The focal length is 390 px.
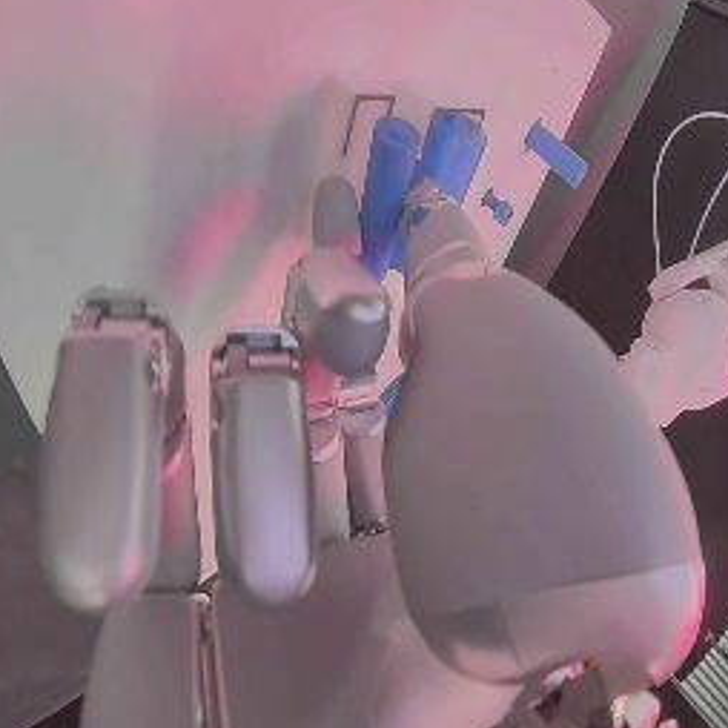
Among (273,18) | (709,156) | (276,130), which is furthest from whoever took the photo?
(709,156)

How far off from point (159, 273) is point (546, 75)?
0.779ft

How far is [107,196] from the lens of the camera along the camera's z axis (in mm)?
87

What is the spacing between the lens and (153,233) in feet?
0.340

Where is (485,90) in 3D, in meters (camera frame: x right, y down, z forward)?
(0.060, -0.111, 0.168)

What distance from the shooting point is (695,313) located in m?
0.250

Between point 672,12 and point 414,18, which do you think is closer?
point 414,18

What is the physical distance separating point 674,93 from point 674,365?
51.9 cm

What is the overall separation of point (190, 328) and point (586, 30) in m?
0.291

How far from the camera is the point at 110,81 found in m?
0.070

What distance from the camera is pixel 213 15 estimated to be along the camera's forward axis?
3.00 inches

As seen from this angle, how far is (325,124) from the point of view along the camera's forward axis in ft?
0.399

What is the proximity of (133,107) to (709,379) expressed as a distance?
0.391 metres

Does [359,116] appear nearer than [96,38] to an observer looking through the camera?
No

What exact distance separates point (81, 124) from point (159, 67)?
0.022 m

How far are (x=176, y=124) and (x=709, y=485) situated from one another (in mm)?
1209

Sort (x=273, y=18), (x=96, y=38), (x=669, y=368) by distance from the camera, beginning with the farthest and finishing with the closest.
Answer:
(x=669, y=368)
(x=273, y=18)
(x=96, y=38)

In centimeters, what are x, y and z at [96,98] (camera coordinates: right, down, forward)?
(-6.5, -4.7, 7.0)

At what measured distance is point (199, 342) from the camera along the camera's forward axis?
145mm

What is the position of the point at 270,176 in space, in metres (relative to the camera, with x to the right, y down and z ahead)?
(-0.032, -0.049, 0.121)

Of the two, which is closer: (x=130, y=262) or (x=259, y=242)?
(x=130, y=262)

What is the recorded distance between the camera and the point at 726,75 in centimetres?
39.1

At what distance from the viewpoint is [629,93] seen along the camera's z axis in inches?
14.63
